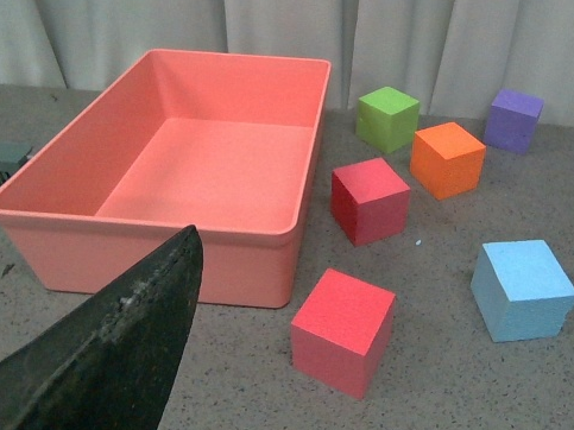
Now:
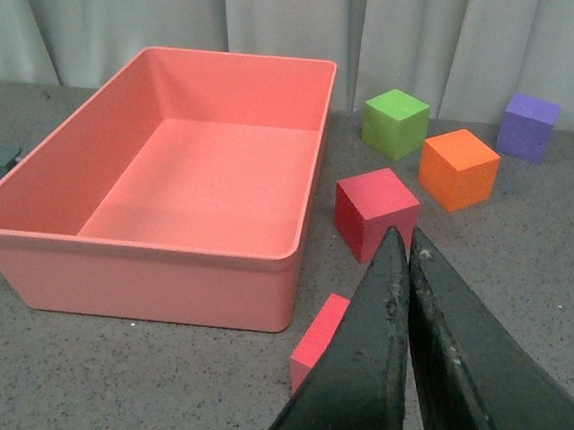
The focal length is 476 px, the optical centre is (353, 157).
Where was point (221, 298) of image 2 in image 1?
[226, 275]
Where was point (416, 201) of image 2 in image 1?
[407, 187]
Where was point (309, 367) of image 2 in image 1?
[309, 333]
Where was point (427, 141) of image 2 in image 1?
[417, 133]
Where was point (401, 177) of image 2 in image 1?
[393, 167]
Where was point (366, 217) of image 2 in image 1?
[360, 202]
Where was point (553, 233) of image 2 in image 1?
[537, 217]
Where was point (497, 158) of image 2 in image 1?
[483, 148]
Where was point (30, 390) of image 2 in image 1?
hidden
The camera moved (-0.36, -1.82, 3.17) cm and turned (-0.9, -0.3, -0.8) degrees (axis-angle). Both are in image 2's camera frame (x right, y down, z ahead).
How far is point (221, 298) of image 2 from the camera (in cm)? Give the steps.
Match in image 1: (226, 275)
Lens distortion: small
Without the rotation = (226, 275) rotated by (0.9, 0.3, 0.8) degrees = (228, 265)
Parallax in y = 265 − 298 = -33 px
Pixels from centre = 265 − 157 = 108 px
Depth = (focal length × move down − pixels from centre × move ahead) / parallax = (476 × (-1.82) − 108 × 3.17) / (-33) = (-866.32 − 342.36) / (-33) = -1208.68 / (-33) = 36.6 cm
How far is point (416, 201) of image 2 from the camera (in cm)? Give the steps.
Match in image 1: (407, 187)
Lens distortion: small
Without the rotation = (407, 187) rotated by (0.9, 0.3, 0.8) degrees = (409, 180)
Parallax in y = 180 − 201 = -21 px
Pixels from centre = 180 − 157 = 23 px
Depth = (focal length × move down − pixels from centre × move ahead) / parallax = (476 × (-1.82) − 23 × 3.17) / (-21) = (-866.32 − 72.91) / (-21) = -939.23 / (-21) = 44.7 cm
